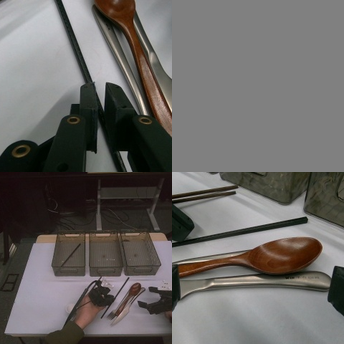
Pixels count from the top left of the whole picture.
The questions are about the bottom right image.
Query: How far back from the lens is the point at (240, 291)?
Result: 14.3 cm
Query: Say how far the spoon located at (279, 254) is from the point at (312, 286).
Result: 3.9 cm
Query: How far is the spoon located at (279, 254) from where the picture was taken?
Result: 14.5 cm
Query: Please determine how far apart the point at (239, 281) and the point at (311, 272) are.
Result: 6.5 cm
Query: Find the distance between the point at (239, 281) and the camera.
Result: 14.3 cm
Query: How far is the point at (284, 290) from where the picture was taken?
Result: 14.2 cm
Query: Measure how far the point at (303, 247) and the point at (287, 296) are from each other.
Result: 4.5 cm
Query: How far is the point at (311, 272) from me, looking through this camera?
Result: 14.6 cm
